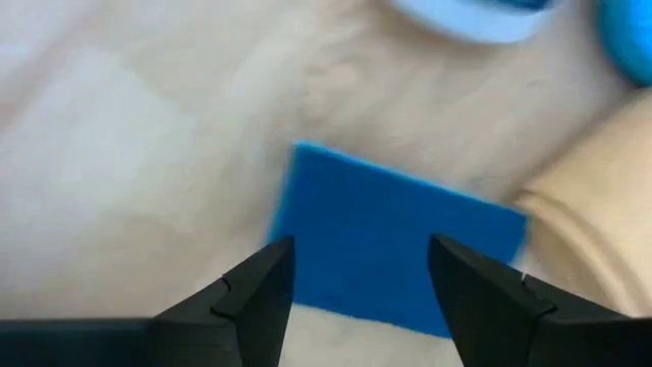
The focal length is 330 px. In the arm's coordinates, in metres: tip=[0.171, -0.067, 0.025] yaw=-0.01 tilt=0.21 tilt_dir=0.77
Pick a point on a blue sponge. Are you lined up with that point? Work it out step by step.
Blue sponge: pixel (361, 213)
Where the gripper would land: (340, 214)
Gap right in the image: about 0.009 m
Gap up in the image: about 0.000 m
Image right, in the arm's axes = (cos(yaw), sin(yaw)) = (cos(-0.01), sin(-0.01)) = (1.000, -0.010)
Image up, in the arm's axes = (-sin(yaw), cos(yaw)) = (0.010, 1.000)
Move = gap right * image right + gap up * image up = 0.009 * (1.000, -0.010) + 0.000 * (0.010, 1.000) = (0.009, 0.000) m
Goal = tip + move = (0.171, -0.067) + (0.009, 0.000) = (0.180, -0.067) m
Distance to move = sqrt(0.009^2 + 0.000^2) = 0.009 m
Lined up (within 0.02 m)? 0.009 < 0.02, so yes
